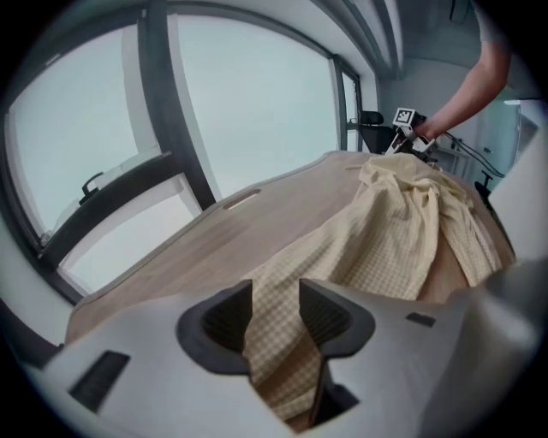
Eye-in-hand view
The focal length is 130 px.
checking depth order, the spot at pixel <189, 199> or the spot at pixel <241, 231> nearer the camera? The spot at pixel <241, 231>.
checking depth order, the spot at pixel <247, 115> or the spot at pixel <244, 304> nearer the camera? The spot at pixel <244, 304>.
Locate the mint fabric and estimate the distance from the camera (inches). Not in the image.
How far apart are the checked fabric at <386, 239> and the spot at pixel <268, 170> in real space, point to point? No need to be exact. 32 inches.
